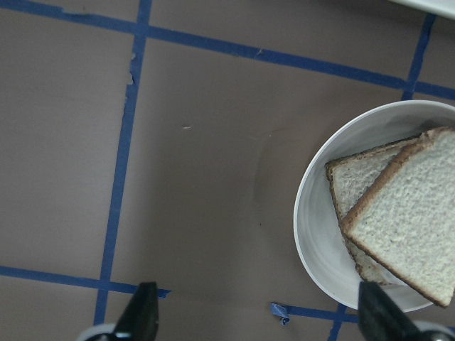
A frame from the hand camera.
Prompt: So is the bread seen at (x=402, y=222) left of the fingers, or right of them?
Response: right

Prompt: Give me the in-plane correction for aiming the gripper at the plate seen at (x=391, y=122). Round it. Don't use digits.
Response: right: thirteen centimetres / up: nine centimetres

